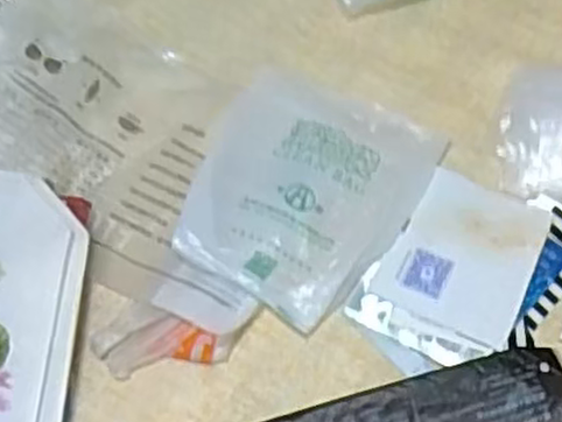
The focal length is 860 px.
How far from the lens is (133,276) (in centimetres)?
72.7

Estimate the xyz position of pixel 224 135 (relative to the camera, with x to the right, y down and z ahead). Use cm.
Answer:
(-4.6, -6.3, 74.8)

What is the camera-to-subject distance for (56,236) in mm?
707

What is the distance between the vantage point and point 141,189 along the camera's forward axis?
75.2 centimetres

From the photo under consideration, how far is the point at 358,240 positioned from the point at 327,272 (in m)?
0.038

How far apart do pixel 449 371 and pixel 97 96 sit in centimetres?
38.3

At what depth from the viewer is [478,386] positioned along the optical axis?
668mm

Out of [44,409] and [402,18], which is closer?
[44,409]

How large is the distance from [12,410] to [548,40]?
0.552 meters

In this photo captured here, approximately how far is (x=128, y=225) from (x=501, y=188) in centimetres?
31.8

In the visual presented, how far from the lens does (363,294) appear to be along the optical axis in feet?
2.342

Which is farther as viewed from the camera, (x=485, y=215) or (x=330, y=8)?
(x=330, y=8)

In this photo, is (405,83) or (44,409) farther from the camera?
(405,83)

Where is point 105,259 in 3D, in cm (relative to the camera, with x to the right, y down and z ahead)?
(-14.2, 4.1, 73.4)

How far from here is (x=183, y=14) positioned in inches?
32.91

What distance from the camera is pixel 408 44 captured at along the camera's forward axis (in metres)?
0.796

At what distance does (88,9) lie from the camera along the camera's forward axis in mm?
786

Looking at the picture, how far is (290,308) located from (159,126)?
0.218 m

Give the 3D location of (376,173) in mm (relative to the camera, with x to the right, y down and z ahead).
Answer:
(80, -32, 721)

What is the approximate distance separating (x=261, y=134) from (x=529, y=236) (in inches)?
9.52

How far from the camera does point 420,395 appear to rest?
0.668m
